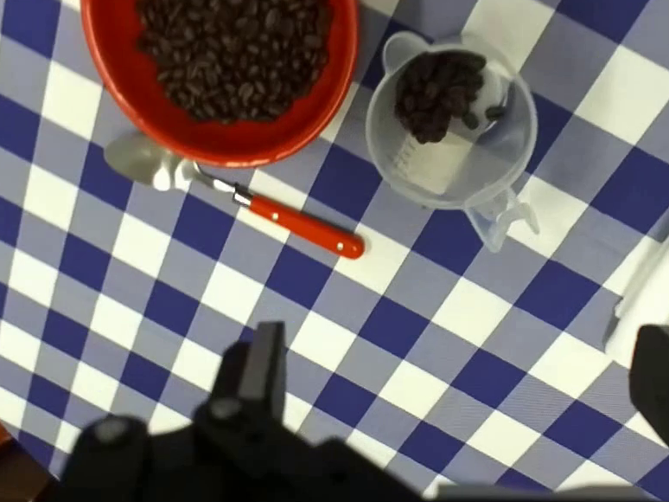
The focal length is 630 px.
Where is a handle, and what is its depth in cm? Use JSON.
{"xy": [311, 228], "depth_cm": 44.2}
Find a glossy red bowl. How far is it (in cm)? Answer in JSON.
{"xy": [245, 144], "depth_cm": 38.7}
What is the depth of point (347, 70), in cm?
33.8
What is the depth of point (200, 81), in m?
0.388
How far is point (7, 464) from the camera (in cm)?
174.3
